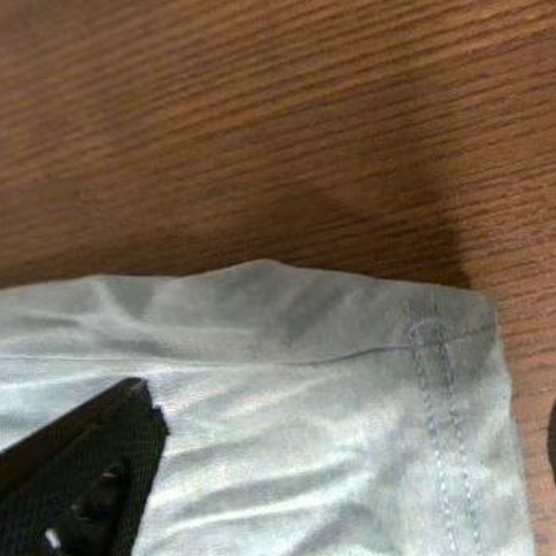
Relative to the jaws, the side-to-side position of the cloth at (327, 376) is 0.6 cm left.
Counting only the direction the gripper points, the cloth is ahead of the jaw tips by 3.8 cm.
